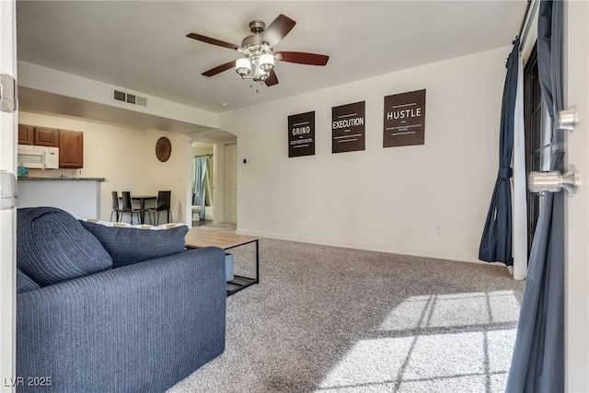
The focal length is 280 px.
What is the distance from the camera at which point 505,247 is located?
3.02m

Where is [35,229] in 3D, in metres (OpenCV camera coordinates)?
(-0.97, 0.12, 1.06)

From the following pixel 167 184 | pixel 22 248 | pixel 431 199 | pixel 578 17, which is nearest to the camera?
pixel 578 17

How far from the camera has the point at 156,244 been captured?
138 cm

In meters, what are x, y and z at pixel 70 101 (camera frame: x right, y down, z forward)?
(-3.15, -1.33, 4.00)

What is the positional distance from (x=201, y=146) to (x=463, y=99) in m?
7.23

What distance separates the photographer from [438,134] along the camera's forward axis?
3627 mm

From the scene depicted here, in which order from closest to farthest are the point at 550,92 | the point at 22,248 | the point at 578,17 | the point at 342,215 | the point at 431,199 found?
the point at 578,17 → the point at 550,92 → the point at 22,248 → the point at 431,199 → the point at 342,215

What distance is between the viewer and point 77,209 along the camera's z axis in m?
4.02

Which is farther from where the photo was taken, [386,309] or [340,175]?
[340,175]

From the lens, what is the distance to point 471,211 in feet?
11.3

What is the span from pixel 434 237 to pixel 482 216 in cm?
59

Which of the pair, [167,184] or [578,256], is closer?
[578,256]

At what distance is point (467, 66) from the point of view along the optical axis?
343cm

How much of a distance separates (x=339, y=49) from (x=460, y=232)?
2628mm

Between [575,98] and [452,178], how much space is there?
10.9 feet

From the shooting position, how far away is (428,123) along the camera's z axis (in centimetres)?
369

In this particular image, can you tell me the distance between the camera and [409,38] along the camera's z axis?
3.01m

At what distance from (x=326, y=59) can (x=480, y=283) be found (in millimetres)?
2583

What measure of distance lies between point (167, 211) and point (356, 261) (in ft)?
17.0

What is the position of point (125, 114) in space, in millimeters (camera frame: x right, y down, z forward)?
(-2804, -1360, 4723)

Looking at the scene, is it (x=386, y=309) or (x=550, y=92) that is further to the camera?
(x=386, y=309)

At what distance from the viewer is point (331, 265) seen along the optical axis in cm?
336
